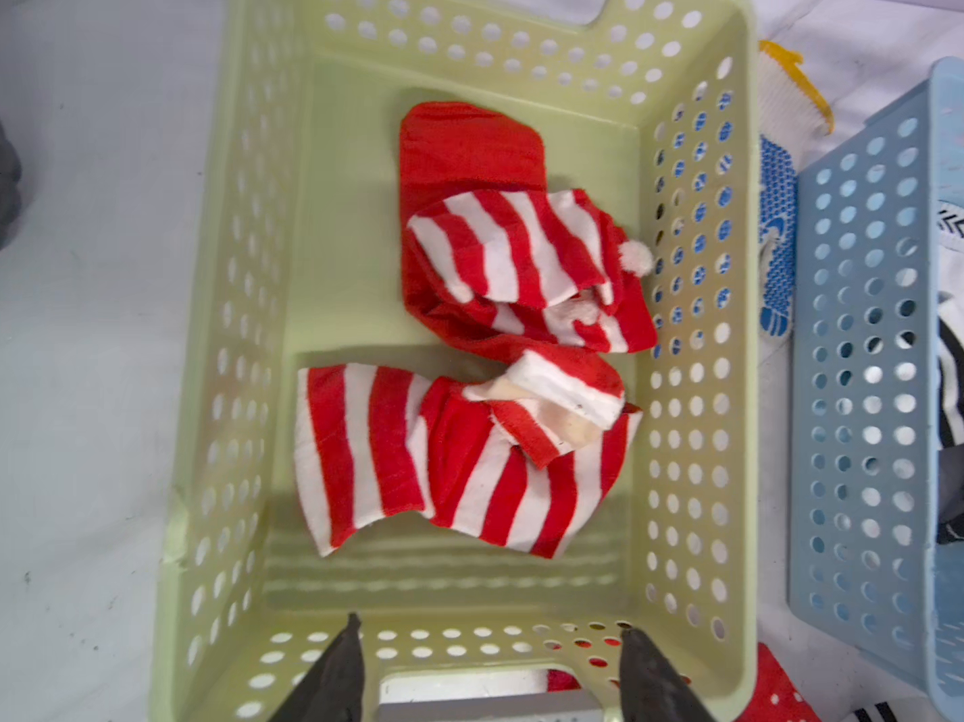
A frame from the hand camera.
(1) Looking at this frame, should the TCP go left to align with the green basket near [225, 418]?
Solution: yes
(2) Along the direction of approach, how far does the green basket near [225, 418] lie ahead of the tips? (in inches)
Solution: 3 in
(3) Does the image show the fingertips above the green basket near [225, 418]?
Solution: no
